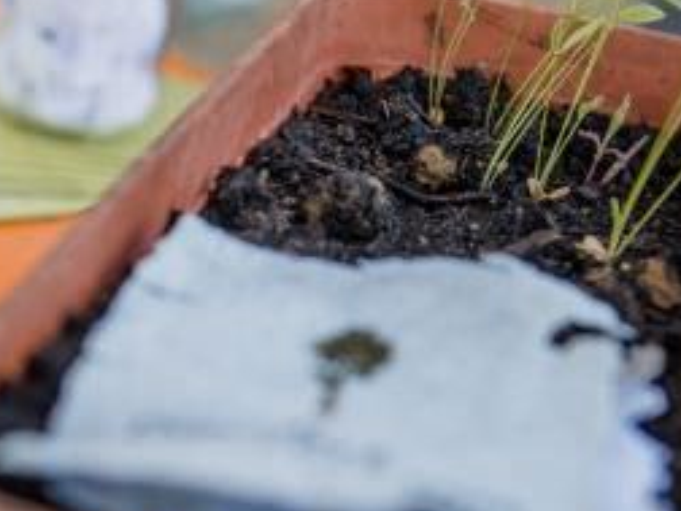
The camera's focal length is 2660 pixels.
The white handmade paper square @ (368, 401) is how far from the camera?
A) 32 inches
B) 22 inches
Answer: B) 22 inches
